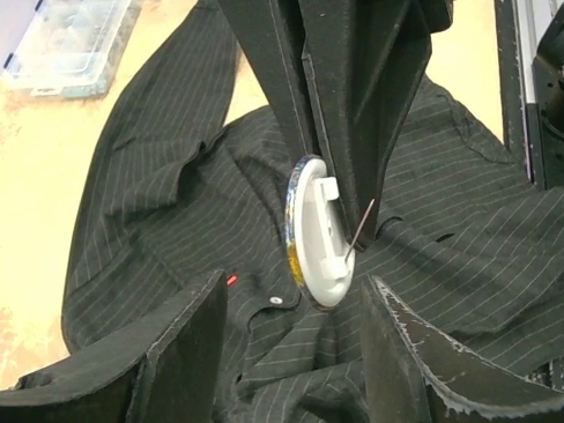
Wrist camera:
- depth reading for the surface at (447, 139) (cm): 53.8
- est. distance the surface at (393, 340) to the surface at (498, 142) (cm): 50.3
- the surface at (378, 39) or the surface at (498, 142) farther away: surface at (498, 142)
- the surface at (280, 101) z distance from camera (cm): 14.4
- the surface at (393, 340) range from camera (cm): 9.3
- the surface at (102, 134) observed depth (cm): 62.0
